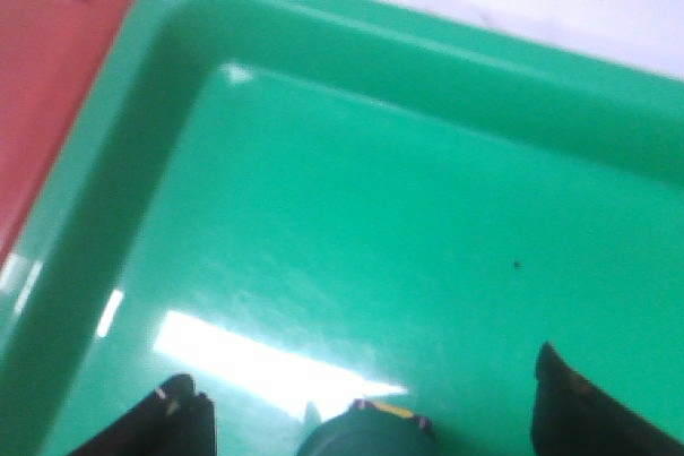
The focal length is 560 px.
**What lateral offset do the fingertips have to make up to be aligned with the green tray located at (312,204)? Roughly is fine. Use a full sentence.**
Relative to the jaws, the side-to-side position of the green tray is 1 inch to the left.

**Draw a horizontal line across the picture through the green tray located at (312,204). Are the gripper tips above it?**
No.

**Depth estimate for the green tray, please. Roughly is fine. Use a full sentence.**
From the viewpoint of this photo, the green tray is 9 inches away.

